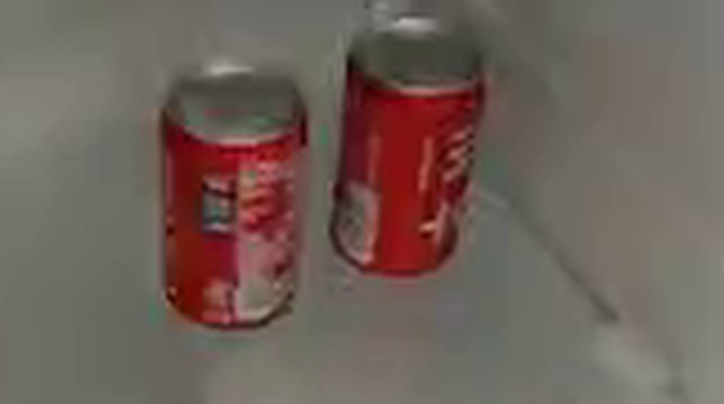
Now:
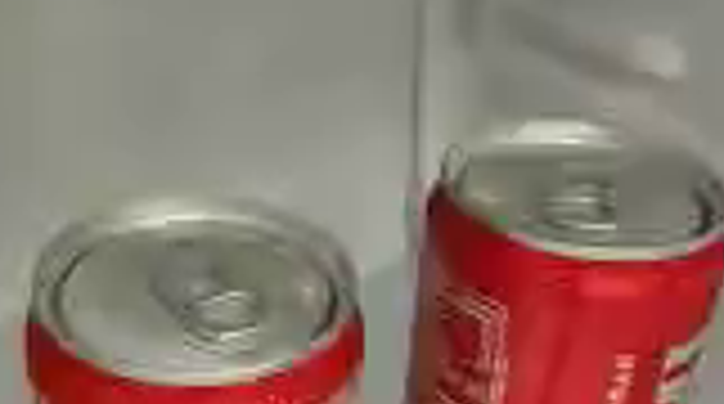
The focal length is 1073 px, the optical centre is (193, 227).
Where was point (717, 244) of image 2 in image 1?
[477, 85]
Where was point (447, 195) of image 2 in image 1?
[353, 59]
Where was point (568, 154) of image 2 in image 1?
[412, 38]
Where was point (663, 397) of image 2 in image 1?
[451, 156]
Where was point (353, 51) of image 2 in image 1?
out of view
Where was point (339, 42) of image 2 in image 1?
out of view
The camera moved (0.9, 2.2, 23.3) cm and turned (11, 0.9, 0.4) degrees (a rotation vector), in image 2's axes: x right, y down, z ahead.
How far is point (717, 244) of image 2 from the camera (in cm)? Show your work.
Same point in image 1: (477, 85)
Lens distortion: small
Without the rotation = (477, 85) rotated by (-11, -0.9, -0.4) degrees = (457, 290)
Disparity in x = 457 - 717 = -260 px
Pixels from centre = 457 - 193 = 264 px
Depth = (focal length * move right - pixels from centre * move ahead) / disparity = (1073 * 0.9 - 264 * 23.3) / (-260) = (965.7 - 6151.2) / (-260) = -5185.5 / (-260) = 19.9 cm
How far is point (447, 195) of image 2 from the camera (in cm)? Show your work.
Same point in image 1: (353, 59)
Lens distortion: small
Without the rotation = (353, 59) rotated by (-11, -0.9, -0.4) degrees = (334, 265)
Disparity in x = 334 - 447 = -113 px
Pixels from centre = 334 - 193 = 141 px
Depth = (focal length * move right - pixels from centre * move ahead) / disparity = (1073 * 0.9 - 141 * 23.3) / (-113) = (965.7 - 3285.3) / (-113) = -2319.6 / (-113) = 20.5 cm
